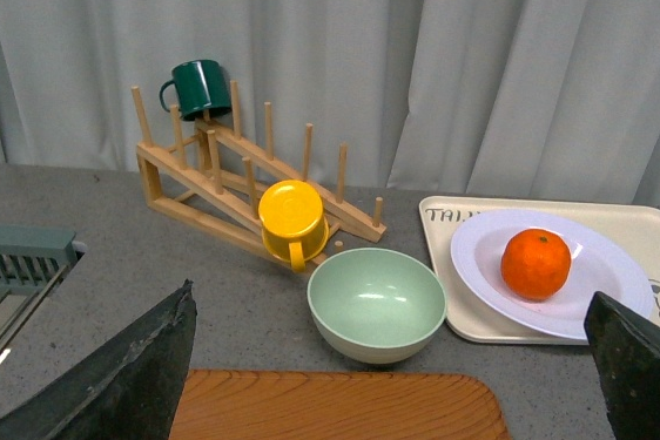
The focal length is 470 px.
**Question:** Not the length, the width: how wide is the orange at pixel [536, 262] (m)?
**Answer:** 0.069

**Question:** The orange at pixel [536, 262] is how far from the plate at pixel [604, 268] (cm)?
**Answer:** 15.2

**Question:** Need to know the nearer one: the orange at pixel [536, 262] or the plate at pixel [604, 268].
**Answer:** orange

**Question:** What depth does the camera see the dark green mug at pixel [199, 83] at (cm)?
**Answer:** 63.7

